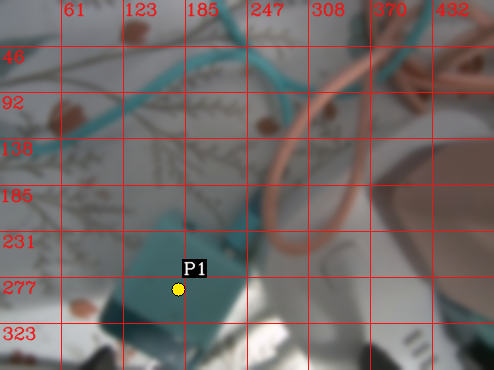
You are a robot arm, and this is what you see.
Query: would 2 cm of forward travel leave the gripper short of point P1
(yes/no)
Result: no
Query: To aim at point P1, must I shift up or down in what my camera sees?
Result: up
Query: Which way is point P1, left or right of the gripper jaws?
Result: left
